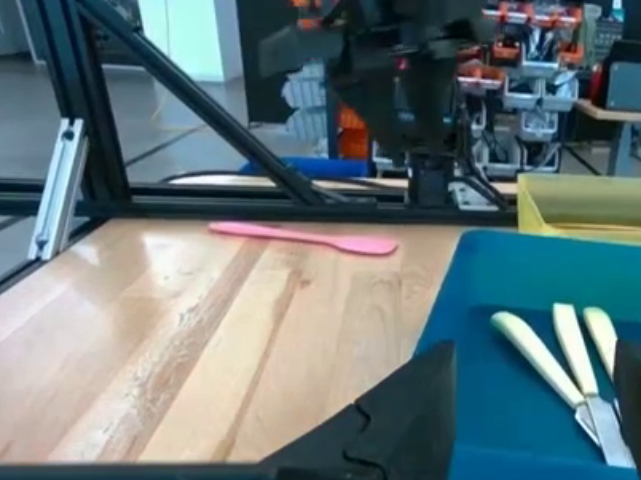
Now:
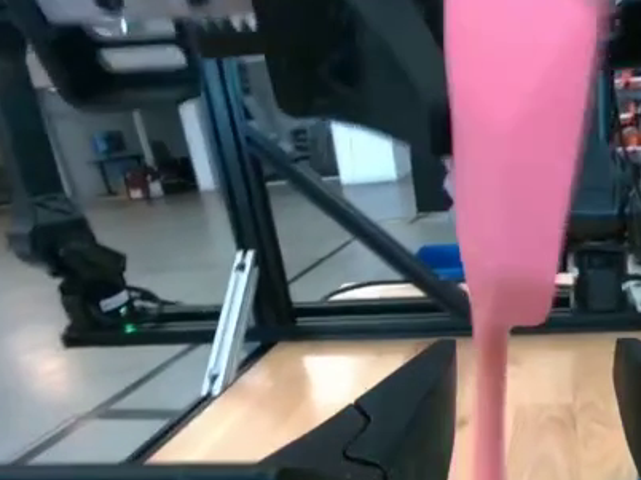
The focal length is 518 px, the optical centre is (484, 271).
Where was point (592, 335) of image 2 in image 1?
[422, 226]
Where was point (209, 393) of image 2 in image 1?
[38, 257]
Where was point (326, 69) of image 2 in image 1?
out of view
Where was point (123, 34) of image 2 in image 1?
out of view
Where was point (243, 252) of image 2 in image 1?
[70, 120]
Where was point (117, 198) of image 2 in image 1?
out of view
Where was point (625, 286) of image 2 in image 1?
[451, 187]
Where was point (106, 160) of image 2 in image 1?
out of view
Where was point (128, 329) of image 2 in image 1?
out of view
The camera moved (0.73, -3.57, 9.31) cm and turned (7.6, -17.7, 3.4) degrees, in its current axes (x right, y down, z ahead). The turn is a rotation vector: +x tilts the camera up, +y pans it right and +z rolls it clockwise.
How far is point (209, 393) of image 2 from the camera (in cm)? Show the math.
Same point in image 1: (38, 257)
Lens distortion: too large to triangulate
Depth by eye ≈ 47.3 cm
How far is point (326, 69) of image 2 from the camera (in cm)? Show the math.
Same point in image 1: out of view, so can't triangulate
Depth by eye ≈ 13.7 cm
